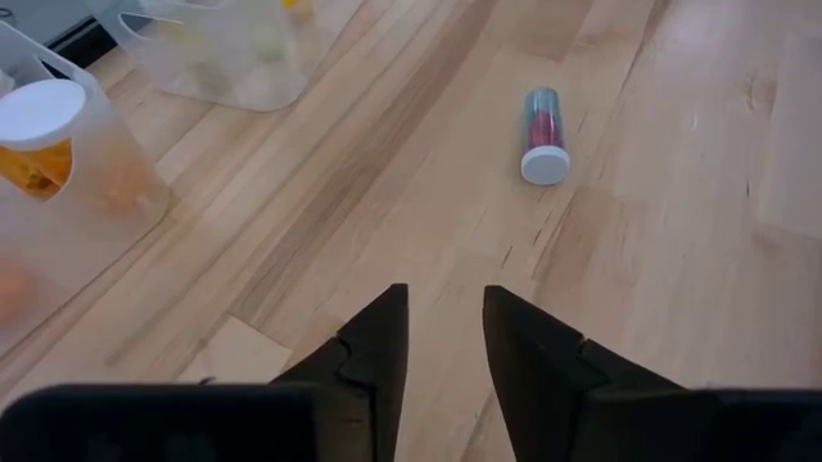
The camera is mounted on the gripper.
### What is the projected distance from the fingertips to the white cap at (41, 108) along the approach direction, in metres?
0.113 metres

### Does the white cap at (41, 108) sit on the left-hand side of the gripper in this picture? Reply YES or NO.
YES

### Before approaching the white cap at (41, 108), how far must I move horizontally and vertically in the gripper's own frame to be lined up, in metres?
left by 0.193 metres, up by 0.045 metres

